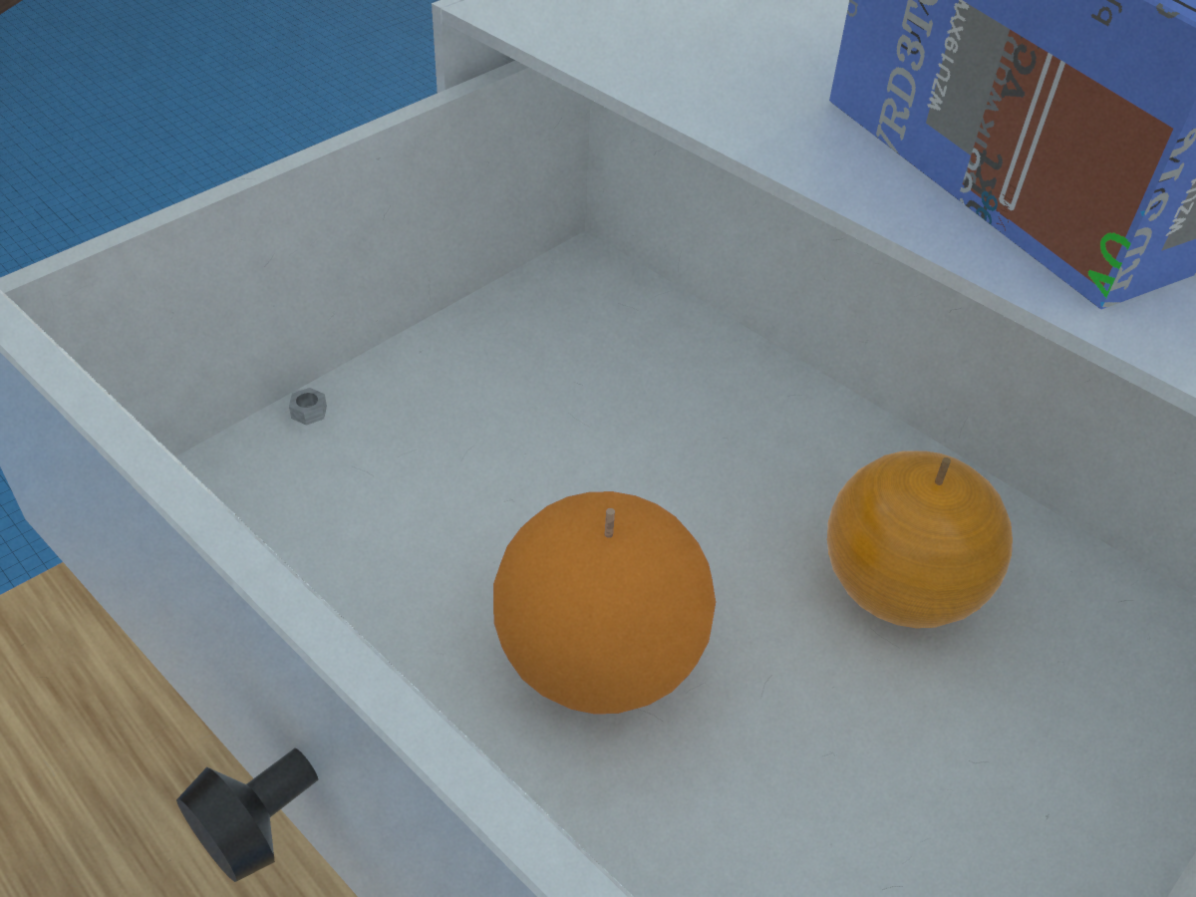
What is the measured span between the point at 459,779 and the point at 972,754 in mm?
204

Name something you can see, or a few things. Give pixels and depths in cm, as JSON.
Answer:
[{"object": "nut", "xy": [305, 401], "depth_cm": 45.4}]

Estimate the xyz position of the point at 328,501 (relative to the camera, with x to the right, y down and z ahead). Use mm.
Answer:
(-99, 20, 421)

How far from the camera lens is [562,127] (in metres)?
0.497

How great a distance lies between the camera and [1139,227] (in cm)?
29.5

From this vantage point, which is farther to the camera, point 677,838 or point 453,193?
point 453,193

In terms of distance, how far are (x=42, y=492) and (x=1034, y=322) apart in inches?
11.82

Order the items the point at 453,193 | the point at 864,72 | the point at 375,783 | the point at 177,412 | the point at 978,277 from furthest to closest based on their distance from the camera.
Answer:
the point at 453,193
the point at 177,412
the point at 864,72
the point at 978,277
the point at 375,783

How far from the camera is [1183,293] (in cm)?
32.2

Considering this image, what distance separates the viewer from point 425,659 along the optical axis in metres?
0.374

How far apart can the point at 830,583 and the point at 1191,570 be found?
4.97 inches

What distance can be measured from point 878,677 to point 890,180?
16.0 centimetres

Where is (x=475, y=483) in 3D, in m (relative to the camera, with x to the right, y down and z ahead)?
(-0.046, 0.013, 0.430)

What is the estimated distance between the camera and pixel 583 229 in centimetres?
54.8

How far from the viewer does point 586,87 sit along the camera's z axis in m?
0.394

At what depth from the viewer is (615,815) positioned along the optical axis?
1.111ft

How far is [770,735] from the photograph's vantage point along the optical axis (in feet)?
1.180

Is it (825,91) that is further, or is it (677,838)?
(825,91)
